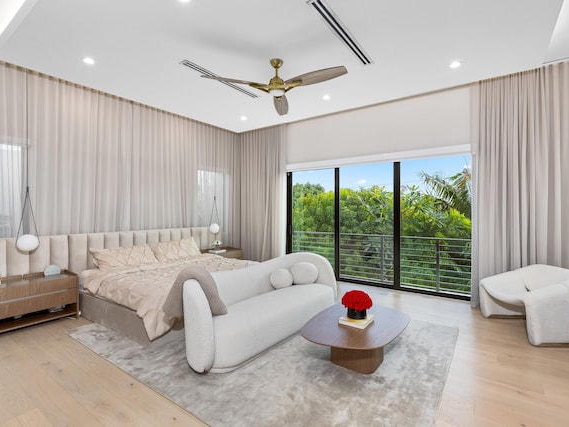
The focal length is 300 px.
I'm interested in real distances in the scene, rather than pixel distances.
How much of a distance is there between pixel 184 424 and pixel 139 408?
1.22ft

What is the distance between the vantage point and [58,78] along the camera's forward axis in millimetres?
3827

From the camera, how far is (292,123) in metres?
5.86

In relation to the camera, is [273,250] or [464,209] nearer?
[464,209]

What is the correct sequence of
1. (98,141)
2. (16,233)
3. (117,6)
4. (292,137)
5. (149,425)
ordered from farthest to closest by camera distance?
(292,137)
(98,141)
(16,233)
(117,6)
(149,425)

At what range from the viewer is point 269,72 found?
11.4ft

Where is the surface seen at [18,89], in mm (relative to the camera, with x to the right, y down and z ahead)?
(-3170, -1479, 3596)

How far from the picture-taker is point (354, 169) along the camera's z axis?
5330 millimetres

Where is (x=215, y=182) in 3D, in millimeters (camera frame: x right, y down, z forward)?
(-1387, -625, 6072)

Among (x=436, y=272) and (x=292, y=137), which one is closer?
(x=436, y=272)

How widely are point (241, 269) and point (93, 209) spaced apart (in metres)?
2.51

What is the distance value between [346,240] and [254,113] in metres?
2.72

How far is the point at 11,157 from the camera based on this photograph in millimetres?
3540

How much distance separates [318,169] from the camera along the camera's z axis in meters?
5.69

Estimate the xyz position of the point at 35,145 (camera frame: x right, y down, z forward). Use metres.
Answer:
(-3.06, -0.84, 3.71)

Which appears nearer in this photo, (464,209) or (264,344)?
(264,344)

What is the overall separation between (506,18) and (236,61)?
243 cm

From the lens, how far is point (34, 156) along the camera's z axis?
12.1 ft

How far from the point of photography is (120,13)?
2419mm

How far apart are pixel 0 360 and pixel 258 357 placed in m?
2.21

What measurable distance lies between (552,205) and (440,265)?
1.62 meters

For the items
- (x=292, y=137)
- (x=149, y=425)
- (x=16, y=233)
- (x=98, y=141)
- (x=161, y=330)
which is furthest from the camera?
(x=292, y=137)

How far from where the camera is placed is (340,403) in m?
2.03
